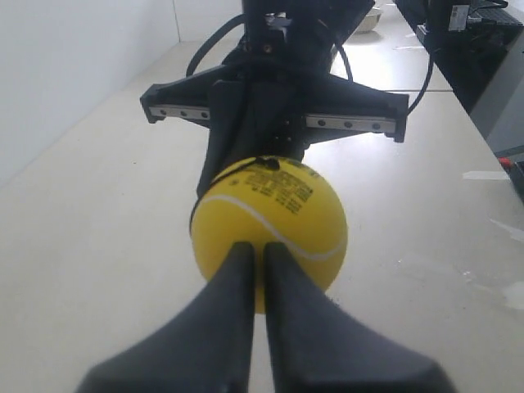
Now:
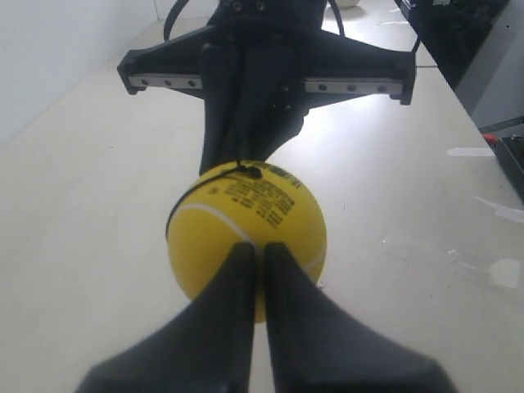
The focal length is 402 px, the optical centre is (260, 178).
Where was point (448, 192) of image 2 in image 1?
[463, 215]
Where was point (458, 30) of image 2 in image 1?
[474, 55]
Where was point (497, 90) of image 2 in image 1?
[513, 114]
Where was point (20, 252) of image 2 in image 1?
[48, 262]
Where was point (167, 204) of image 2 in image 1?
[188, 219]
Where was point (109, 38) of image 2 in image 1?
[134, 59]
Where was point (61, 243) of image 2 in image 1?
[87, 254]
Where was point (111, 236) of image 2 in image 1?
[135, 248]
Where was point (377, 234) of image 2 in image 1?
[393, 254]
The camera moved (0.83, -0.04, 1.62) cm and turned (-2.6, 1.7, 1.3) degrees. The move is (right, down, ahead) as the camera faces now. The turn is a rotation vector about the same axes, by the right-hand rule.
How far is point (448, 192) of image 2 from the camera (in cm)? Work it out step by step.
In image 1: (463, 215)
Lens distortion: small
Corrected for the turn = (463, 215) rotated by (2.6, -1.7, -1.3) degrees = (448, 192)
Shift in x = 448 − 448 = 0 px, too small to triangulate
Depth by eye ≈ 46.3 cm
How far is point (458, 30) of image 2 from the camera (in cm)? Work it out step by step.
In image 1: (474, 55)
Lens distortion: small
Corrected for the turn = (474, 55) rotated by (2.6, -1.7, -1.3) degrees = (459, 32)
Shift in y = 32 − 30 = 2 px, too small to triangulate
Depth by eye ≈ 113.9 cm
